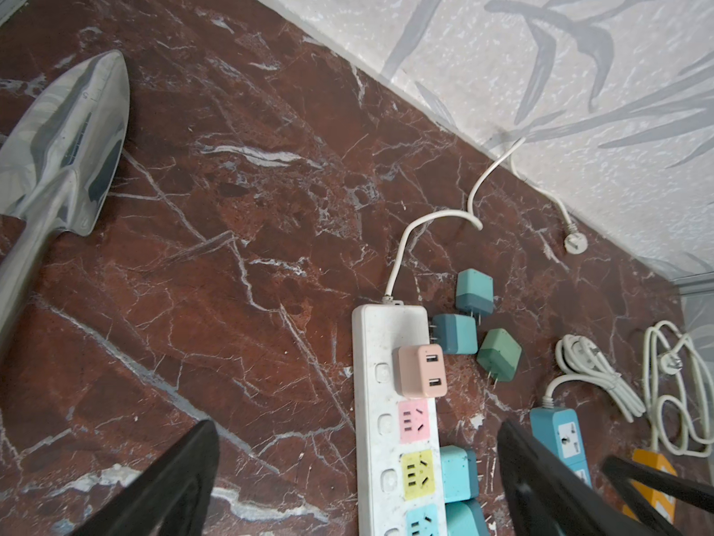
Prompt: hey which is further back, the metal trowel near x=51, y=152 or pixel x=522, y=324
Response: pixel x=522, y=324

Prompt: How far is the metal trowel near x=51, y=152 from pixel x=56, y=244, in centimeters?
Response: It comes to 6.5 cm.

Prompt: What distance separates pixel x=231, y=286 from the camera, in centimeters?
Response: About 27.6 cm from the camera.

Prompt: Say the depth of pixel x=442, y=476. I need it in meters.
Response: Its depth is about 0.293 m.

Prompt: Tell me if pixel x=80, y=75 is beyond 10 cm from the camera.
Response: yep

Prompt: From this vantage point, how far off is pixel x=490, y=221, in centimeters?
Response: 45.3 cm or so.

